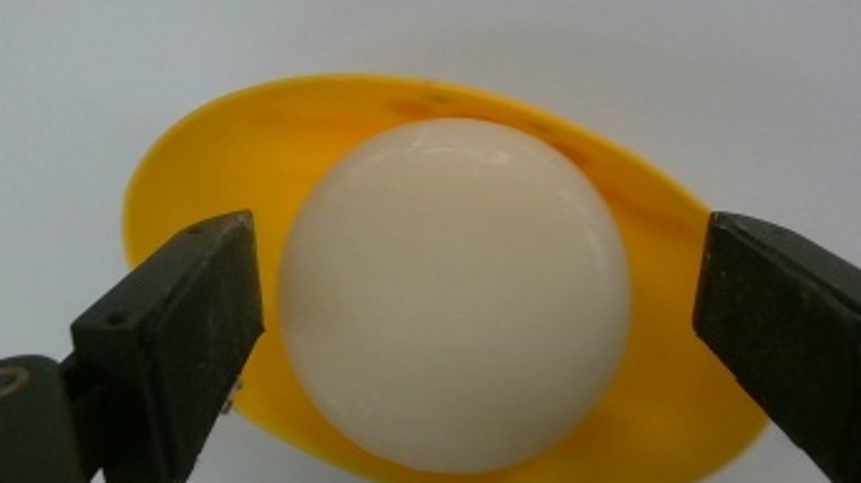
Which way the smooth white ball moves to reach the yellow bowl at column 247, row 154, left or right in the image: left.
Vertical direction in the photo, the smooth white ball to the yellow bowl at column 247, row 154: up.
